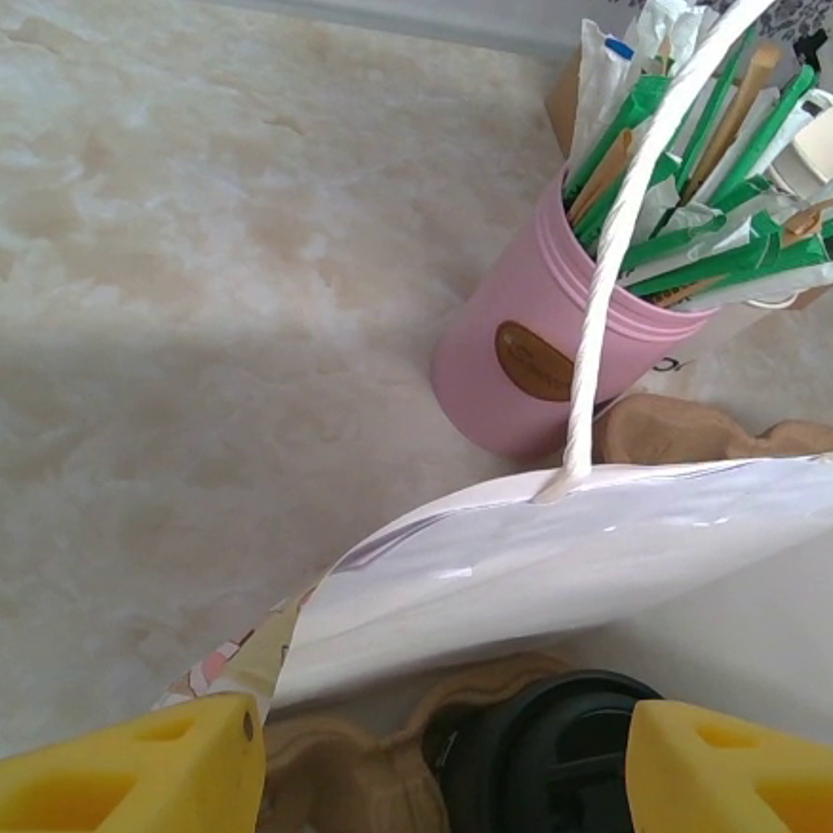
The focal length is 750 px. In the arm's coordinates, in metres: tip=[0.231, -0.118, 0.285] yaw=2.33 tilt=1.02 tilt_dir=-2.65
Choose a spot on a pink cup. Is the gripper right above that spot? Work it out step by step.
Pink cup: at (501, 368)
Where the gripper would land: (186, 831)
Gap right in the image ≈ 0.117 m
Gap up in the image ≈ 0.224 m
Image right, in the arm's axes = (cos(yaw), sin(yaw)) = (cos(2.33), sin(2.33)) = (-0.688, 0.725)
Image up, in the arm's axes = (-sin(yaw), cos(yaw)) = (-0.725, -0.688)
Move = gap right × image right + gap up × image up = 0.117 × (-0.688, 0.725) + 0.224 × (-0.725, -0.688) = (-0.243, -0.069) m
Goal = tip + move = (0.231, -0.118) + (-0.243, -0.069) = (-0.012, -0.187) m
Distance to move = √((-0.243)² + (-0.069)²) = 0.253 m
Lined up (within 0.02 m)? 0.253 ≥ 0.02, so no
